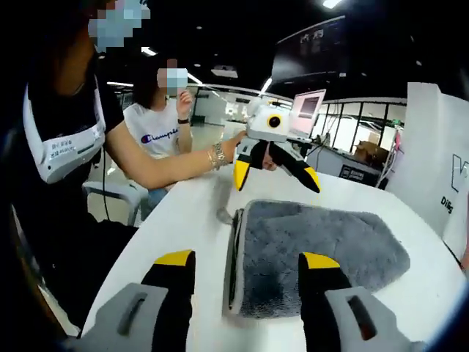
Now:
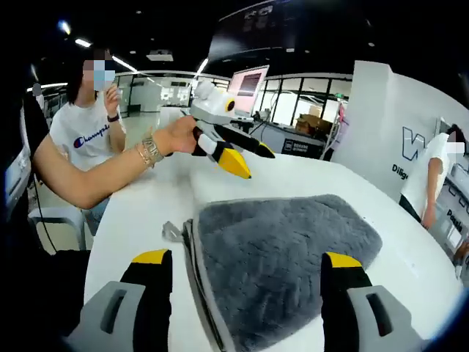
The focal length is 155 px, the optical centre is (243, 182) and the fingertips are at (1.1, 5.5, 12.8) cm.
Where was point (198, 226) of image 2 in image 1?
[247, 215]
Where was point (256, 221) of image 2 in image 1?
[296, 220]
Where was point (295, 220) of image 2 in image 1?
[331, 227]
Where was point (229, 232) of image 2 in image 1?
[271, 223]
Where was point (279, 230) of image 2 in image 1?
[314, 232]
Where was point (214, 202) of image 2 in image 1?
[264, 199]
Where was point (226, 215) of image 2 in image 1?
[271, 211]
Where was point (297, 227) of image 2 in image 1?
[331, 233]
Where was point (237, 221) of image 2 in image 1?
[279, 217]
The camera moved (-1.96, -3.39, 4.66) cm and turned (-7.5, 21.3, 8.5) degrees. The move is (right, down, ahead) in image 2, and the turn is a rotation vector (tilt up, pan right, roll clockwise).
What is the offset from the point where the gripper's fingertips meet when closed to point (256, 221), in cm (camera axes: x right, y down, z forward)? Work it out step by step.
Match in image 1: (296, 220)
Lens distortion: small
With the camera's turn undone = (296, 220) rotated by (7.5, -21.3, -8.5) degrees = (239, 194)
Shift in y = 194 - 221 = -27 px
Pixels from centre = 194 - 182 = 12 px
Depth = (focal length · move down - pixels from centre · move ahead) / shift = (155 · (-3.39) - 12 · 4.66) / (-27) = (-525.45 - 55.92) / (-27) = -581.37 / (-27) = 21.5 cm
Right of the camera = (x - centre x) · depth / focal length = (256 - 243) · 21.5 / 155 = 1.8 cm
Down from the camera = (y - centre y) · depth / focal length = (221 - 182) · 21.5 / 155 = 5.4 cm
From the fingertips = (right, down, depth) - fingertips = (1.8, 5.4, 21.5) - (1.1, 5.5, 12.8) = (0.7, -0.1, 8.7) cm
Is that point where the fingertips would close? no
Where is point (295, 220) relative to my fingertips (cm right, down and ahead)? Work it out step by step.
Match in image 1: (331, 227)
Lens distortion: too large to triangulate
Depth ≈ 23.8 cm
Right of the camera ≈ 8.5 cm
Down from the camera ≈ 6.1 cm
From the fingertips = (right, down, depth) - fingertips = (8.5, 6.1, 23.8) - (1.1, 5.5, 12.8) = (7.4, 0.6, 11.0) cm
Is that point where the fingertips would close? no
